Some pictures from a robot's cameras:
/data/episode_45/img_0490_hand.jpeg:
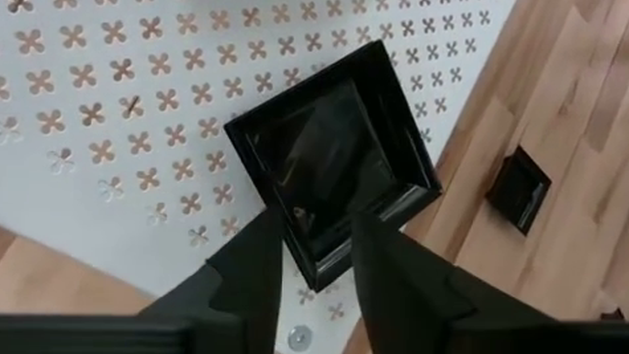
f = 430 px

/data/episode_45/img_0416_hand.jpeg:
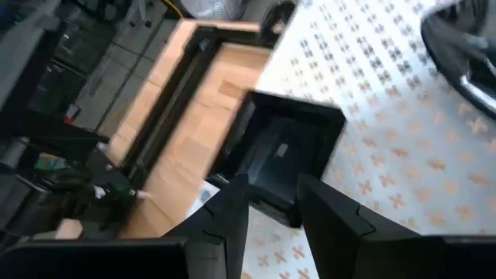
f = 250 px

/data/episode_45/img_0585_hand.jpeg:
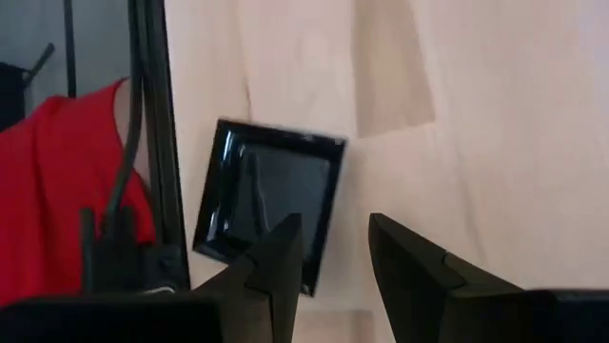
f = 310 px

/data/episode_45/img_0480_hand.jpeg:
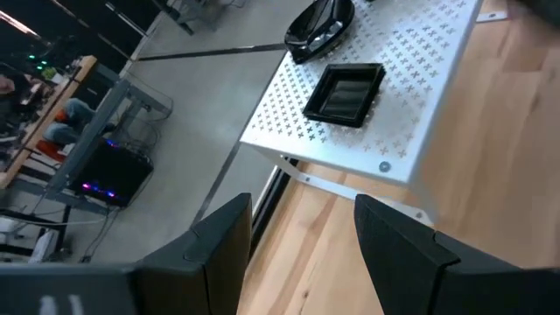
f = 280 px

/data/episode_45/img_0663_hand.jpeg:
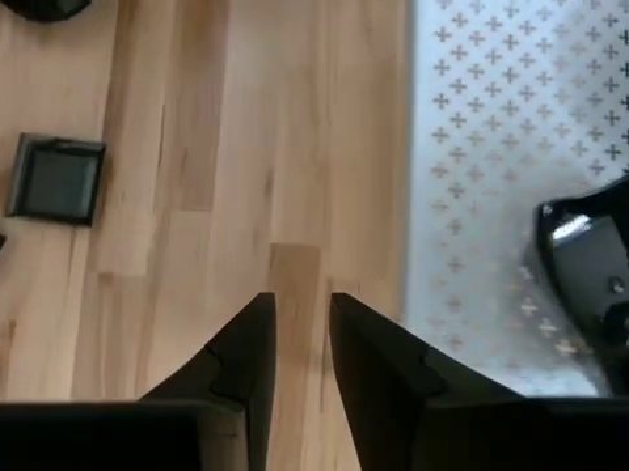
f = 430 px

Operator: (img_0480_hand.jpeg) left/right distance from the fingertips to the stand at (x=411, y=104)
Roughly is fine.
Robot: 10 cm to the right.
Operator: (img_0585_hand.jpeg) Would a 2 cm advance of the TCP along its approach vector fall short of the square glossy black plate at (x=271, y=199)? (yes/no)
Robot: yes
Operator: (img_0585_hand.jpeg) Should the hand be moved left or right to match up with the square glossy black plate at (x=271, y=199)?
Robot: Left, as far as I can tell.
